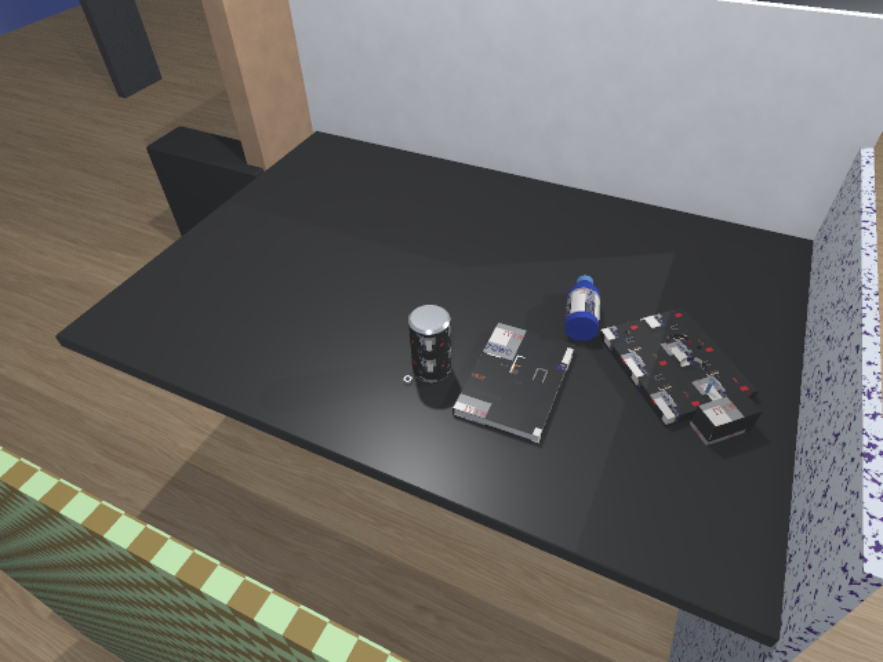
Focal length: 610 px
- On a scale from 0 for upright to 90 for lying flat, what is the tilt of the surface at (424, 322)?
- 89°
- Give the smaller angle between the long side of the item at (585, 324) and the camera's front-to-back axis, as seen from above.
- 14°
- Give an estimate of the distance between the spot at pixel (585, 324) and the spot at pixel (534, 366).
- 12 centimeters
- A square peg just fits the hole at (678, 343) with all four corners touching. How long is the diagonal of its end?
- 4 centimeters
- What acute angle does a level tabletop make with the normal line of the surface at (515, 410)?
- 90°
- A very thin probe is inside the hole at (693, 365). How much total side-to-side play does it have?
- 4 centimeters
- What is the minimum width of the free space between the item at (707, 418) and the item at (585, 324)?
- 21 centimeters
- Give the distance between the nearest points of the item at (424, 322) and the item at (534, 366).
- 4 centimeters
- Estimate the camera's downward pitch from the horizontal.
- 45°
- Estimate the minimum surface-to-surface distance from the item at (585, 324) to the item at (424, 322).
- 21 centimeters
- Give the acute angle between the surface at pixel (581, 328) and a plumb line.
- 0°
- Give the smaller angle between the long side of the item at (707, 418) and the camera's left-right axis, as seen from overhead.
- 19°
